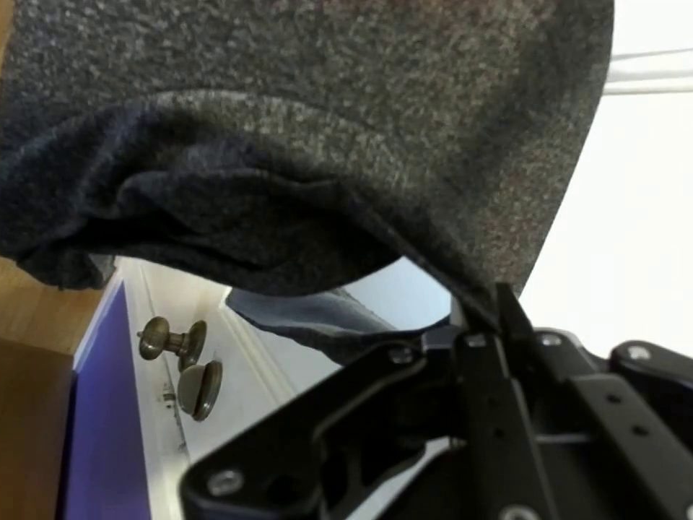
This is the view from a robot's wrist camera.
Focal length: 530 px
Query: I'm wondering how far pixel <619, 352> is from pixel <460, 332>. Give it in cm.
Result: approximately 3.7 centimetres
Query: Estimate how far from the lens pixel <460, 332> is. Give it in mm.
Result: approximately 131 millimetres
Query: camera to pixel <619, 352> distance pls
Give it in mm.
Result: approximately 118 millimetres
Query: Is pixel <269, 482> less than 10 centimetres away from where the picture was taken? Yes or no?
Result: yes
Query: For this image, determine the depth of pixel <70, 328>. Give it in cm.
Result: approximately 150.1 centimetres
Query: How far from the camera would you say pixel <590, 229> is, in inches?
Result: approximately 10.0 inches
